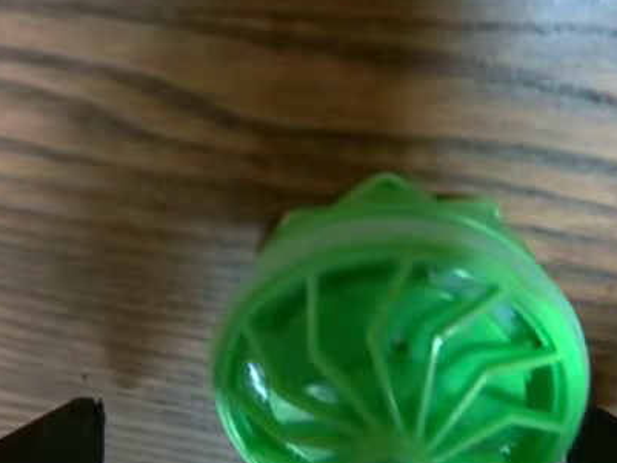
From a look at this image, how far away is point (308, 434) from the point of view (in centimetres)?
7.0

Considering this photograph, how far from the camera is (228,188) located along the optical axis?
85mm

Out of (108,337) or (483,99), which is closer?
(483,99)

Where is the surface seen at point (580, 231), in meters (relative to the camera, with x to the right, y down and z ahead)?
(0.044, 0.000, 0.077)

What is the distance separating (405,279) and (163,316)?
0.186 ft

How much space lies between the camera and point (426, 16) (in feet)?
0.228

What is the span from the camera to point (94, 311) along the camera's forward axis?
0.101 meters

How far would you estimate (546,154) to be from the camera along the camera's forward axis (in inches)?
2.91

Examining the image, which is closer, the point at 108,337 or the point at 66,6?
the point at 66,6

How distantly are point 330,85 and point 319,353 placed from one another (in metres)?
0.039

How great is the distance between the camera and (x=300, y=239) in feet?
0.220

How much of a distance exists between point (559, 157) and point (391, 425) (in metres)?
0.047

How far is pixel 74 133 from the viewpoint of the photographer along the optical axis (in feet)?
0.285

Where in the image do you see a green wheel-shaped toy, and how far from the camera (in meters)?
(400, 376), 0.063 meters

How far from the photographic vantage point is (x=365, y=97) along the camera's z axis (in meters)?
0.075

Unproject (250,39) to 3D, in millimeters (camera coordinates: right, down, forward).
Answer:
(-8, -28, 75)

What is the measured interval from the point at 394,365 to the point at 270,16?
5.2cm
